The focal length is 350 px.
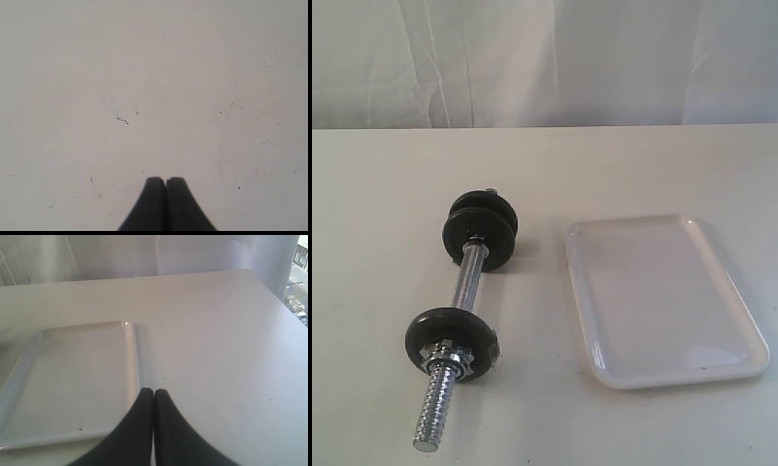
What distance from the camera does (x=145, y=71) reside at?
38.3 centimetres

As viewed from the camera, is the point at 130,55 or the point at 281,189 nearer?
the point at 281,189

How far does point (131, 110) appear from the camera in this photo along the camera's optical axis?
1.108 feet

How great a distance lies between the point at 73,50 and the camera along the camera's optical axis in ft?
1.354

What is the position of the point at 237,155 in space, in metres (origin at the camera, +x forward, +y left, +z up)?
(0.295, -0.071, -0.034)

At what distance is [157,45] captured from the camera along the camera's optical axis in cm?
42.2

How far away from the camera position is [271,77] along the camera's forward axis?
1.232ft

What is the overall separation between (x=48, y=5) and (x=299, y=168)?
394mm

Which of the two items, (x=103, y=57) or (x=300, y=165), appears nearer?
(x=300, y=165)

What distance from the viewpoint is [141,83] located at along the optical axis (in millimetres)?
368

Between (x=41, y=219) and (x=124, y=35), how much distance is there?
0.257m

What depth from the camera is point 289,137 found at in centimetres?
31.1

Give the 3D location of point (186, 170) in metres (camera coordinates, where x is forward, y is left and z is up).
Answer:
(0.284, -0.027, -0.045)

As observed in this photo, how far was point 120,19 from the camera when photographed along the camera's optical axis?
0.466 meters

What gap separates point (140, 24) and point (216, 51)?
110 millimetres

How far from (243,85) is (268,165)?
0.107 m

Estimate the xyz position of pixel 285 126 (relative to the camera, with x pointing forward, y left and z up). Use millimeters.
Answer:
(321, -122, -10)

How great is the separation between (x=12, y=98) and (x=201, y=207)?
21.7 centimetres

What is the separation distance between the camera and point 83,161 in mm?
292

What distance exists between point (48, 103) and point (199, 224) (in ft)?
0.940
